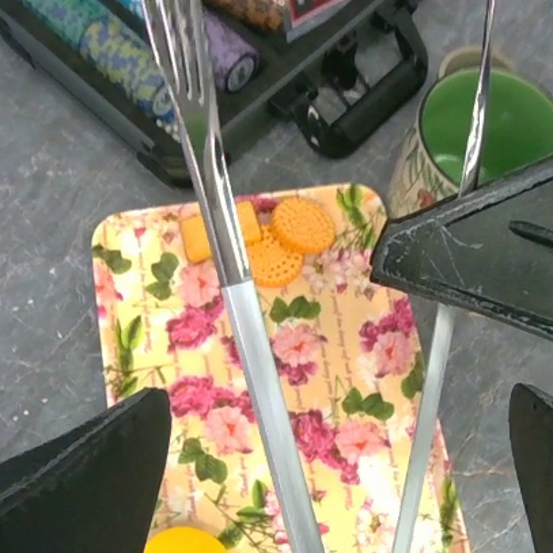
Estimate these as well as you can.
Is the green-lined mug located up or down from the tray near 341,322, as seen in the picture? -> up
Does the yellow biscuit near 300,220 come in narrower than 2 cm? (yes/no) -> no
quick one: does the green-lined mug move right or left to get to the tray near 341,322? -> left
